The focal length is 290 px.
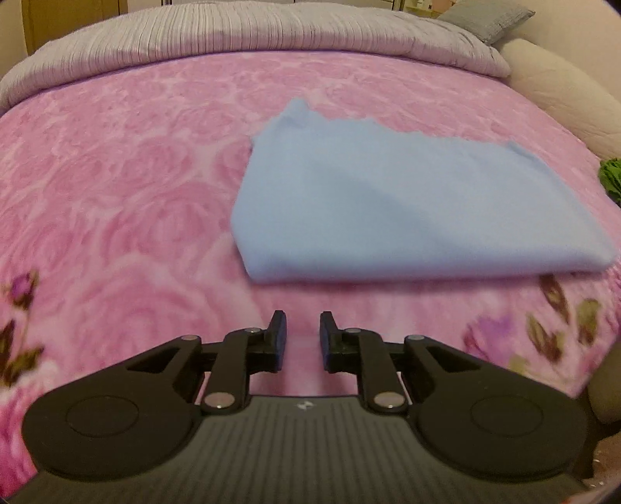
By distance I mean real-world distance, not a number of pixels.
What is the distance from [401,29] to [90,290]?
101.2 centimetres

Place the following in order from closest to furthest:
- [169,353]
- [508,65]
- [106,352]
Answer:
[169,353]
[106,352]
[508,65]

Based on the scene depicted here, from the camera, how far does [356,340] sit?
0.10 metres

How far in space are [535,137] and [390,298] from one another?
2.236 ft

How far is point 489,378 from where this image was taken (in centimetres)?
6.0

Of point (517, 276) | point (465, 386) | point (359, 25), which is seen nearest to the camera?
point (465, 386)

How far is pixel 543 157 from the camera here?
43.5cm

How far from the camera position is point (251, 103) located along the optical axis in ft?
1.27

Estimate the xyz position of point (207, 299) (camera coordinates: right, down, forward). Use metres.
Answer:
(-0.064, 0.032, 0.175)

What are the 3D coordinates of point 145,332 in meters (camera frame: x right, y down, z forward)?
(-0.100, 0.051, 0.153)

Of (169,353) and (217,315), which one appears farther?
(217,315)

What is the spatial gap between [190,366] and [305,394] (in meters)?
0.09

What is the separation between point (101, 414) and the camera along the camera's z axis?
0.04m

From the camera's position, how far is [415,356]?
0.08 m

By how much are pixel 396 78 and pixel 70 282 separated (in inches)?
27.75

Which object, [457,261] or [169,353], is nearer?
[169,353]

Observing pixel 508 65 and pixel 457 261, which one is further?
pixel 508 65

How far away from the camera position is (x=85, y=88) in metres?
0.46

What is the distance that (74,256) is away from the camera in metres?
0.18

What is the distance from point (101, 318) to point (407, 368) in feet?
0.60

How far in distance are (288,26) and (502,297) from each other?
77.4 centimetres

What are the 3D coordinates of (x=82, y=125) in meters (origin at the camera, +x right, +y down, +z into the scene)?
(-0.367, -0.204, 0.330)

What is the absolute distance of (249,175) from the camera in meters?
0.22
